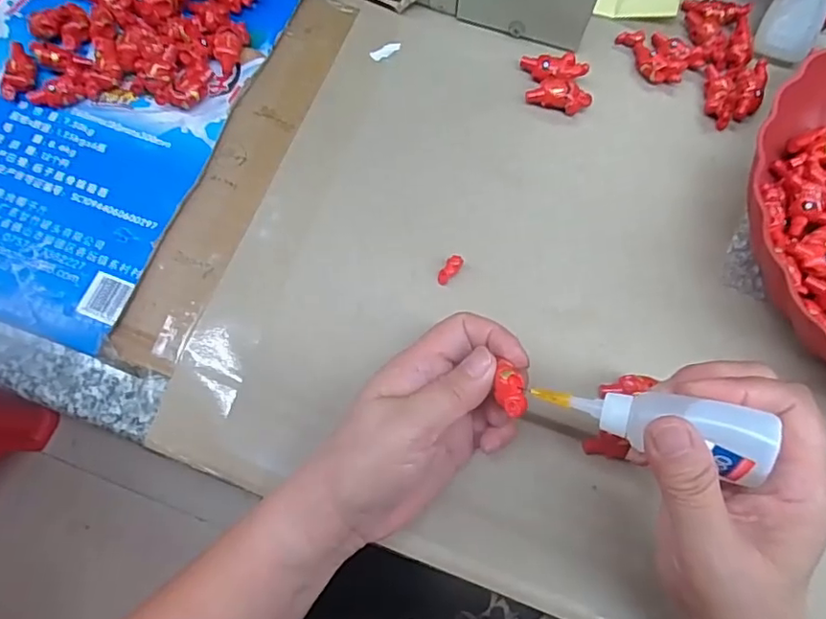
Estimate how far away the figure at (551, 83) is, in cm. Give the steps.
Opposite edges: (520, 67), (589, 67)
Physical size: about 4.5 cm
Size in the image = 589 - 520 = 69 px
Focal length: about 560 px
Depth = focal length * physical size / size in the image = 560 * 4.5 / 69 = 36.5 cm
